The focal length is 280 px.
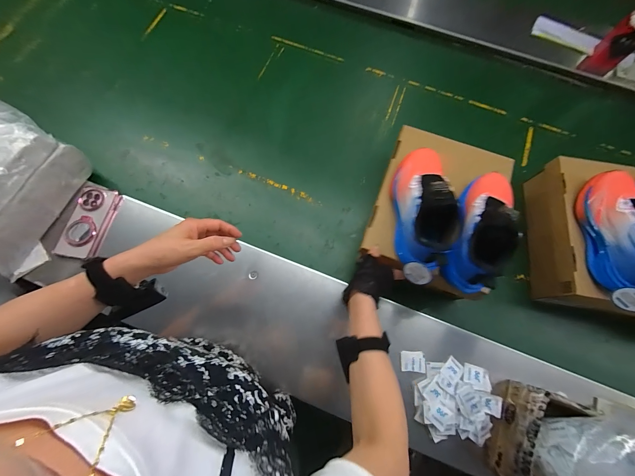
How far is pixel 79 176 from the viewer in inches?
23.99

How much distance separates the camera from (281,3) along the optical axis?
0.834 metres

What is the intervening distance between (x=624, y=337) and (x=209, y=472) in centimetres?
86.5

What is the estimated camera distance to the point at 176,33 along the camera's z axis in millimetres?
824

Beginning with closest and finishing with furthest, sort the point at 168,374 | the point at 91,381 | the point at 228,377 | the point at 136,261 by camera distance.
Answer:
the point at 91,381 < the point at 168,374 < the point at 228,377 < the point at 136,261

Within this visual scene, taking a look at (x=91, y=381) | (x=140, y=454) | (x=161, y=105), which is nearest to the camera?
(x=140, y=454)

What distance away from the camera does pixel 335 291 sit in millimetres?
564

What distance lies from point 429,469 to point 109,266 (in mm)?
1353

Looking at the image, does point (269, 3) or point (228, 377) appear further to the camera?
point (269, 3)

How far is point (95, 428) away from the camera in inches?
6.45

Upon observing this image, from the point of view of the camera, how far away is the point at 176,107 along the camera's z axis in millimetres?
759

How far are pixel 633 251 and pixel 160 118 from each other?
3.402ft

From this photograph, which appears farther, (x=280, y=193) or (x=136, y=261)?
(x=280, y=193)

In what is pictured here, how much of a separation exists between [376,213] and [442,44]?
667 millimetres

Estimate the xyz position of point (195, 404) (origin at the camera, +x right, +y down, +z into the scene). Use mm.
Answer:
(-101, 136, 226)

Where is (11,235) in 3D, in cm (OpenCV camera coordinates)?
(-57.8, -0.4, 52.0)

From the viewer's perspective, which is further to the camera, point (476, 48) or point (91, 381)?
point (476, 48)

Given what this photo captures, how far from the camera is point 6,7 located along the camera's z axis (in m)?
0.873

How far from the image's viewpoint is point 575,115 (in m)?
0.777

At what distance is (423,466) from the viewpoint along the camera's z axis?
1111mm

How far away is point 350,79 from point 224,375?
0.813 meters

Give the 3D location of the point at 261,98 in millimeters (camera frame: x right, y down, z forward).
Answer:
(-156, -387, 761)

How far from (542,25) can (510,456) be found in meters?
1.117
